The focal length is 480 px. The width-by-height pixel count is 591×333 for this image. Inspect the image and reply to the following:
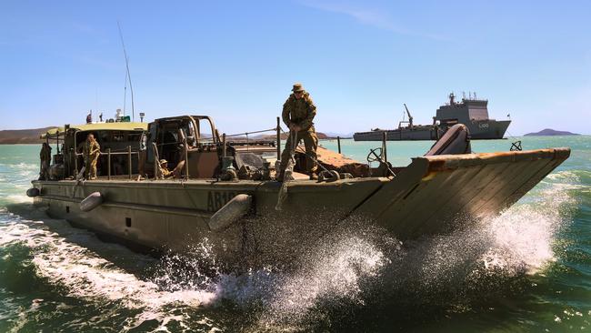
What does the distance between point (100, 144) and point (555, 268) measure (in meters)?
10.9

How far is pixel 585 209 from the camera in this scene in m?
13.0

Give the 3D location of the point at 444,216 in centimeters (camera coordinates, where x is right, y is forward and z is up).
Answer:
(193, 618, -64)

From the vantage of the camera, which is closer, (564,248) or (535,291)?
(535,291)

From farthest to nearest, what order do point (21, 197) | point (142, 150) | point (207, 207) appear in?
1. point (21, 197)
2. point (142, 150)
3. point (207, 207)

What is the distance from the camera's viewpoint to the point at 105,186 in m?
10.2

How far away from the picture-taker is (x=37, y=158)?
53.8 m

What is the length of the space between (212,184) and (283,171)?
51.5 inches

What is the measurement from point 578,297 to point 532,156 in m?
2.10

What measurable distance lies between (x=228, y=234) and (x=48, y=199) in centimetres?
921

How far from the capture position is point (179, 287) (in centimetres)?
709

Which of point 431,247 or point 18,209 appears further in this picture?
point 18,209

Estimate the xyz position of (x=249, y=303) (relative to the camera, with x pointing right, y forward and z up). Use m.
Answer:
(-0.59, 6.16, -1.77)

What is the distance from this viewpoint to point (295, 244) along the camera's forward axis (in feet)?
20.5

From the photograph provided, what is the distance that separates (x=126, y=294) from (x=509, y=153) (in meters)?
5.54

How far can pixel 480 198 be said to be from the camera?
6.24 m

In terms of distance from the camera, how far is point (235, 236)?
272 inches

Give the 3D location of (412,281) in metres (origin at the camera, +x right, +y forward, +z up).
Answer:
(1.55, 6.29, -1.52)

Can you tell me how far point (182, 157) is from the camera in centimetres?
959

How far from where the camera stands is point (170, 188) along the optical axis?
26.6ft

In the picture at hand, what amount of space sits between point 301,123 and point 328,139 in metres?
0.97

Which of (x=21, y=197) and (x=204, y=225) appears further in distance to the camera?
(x=21, y=197)

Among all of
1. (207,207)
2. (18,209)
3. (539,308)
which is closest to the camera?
(539,308)
